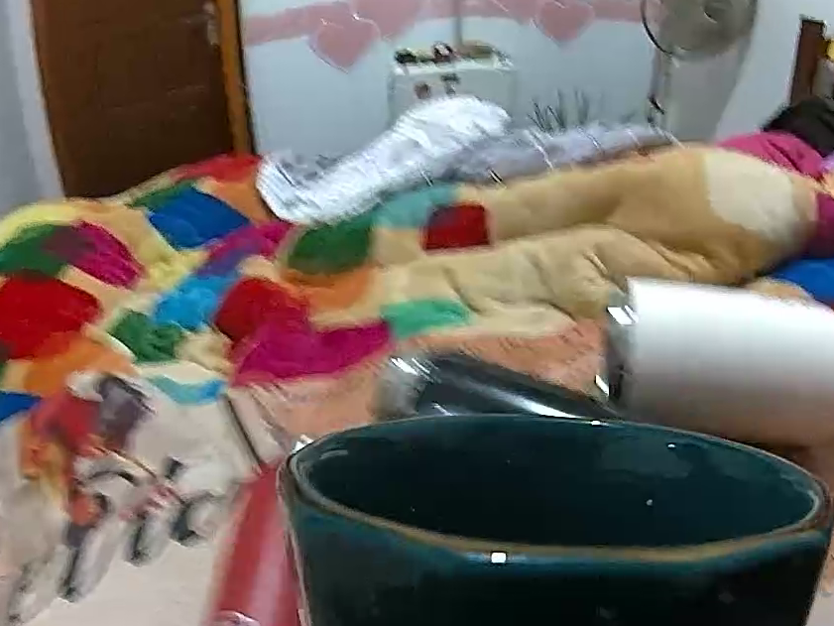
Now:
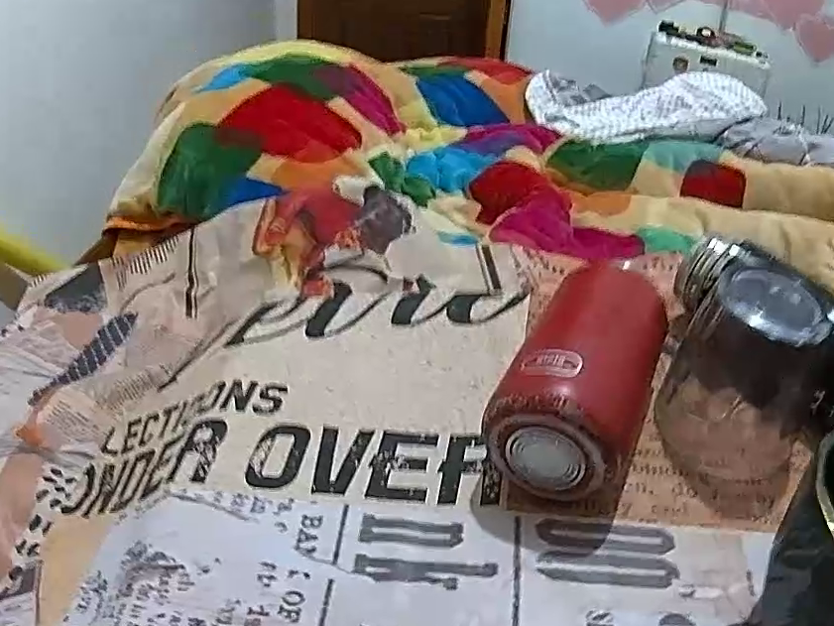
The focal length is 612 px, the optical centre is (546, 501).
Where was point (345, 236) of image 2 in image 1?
[90, 445]
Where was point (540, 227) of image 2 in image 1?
[279, 355]
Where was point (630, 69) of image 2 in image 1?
[377, 110]
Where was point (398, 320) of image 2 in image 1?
[137, 556]
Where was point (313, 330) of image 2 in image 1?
[71, 591]
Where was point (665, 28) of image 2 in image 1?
[402, 58]
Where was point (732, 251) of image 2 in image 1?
[417, 376]
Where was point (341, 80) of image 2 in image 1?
[73, 245]
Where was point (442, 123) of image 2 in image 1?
[183, 250]
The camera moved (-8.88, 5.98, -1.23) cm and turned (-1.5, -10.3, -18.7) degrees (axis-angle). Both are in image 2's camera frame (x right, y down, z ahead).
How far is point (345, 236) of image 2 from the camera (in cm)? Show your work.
In image 1: (90, 445)
Lens distortion: too large to triangulate
Estimated depth ≈ 44.9 cm
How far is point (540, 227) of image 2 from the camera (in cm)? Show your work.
In image 1: (279, 355)
Lens distortion: too large to triangulate
Estimated depth ≈ 55.4 cm
